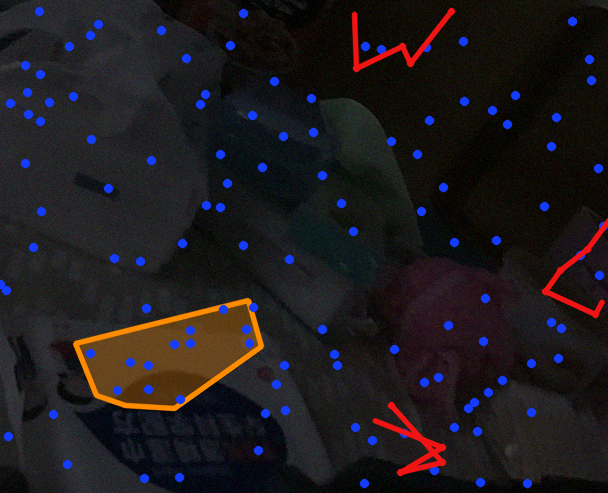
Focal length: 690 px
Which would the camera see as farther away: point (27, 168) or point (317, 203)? point (317, 203)
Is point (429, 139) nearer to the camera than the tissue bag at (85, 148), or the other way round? the tissue bag at (85, 148)
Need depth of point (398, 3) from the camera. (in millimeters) approximately 549 mm
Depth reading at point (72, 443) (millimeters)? approximately 148 mm
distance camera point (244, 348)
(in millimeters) approximately 209 mm
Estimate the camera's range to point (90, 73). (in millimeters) approximately 209 mm
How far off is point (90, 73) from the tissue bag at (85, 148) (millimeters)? approximately 25 mm
